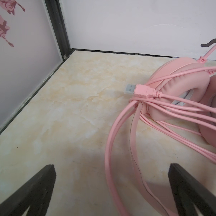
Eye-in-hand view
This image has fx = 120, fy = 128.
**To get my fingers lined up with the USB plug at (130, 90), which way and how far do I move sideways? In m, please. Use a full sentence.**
To line the gripper up with the USB plug at (130, 90), it needs to move 0.030 meters to the right.

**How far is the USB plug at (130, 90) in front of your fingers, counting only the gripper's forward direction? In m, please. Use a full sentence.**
In the pointing direction, the distance still to close between the jaws and the USB plug at (130, 90) is 0.097 meters.

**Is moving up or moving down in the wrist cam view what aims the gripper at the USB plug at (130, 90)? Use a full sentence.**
Judging by the wrist camera, the tool tip reaches alignment with the USB plug at (130, 90) by moving up.

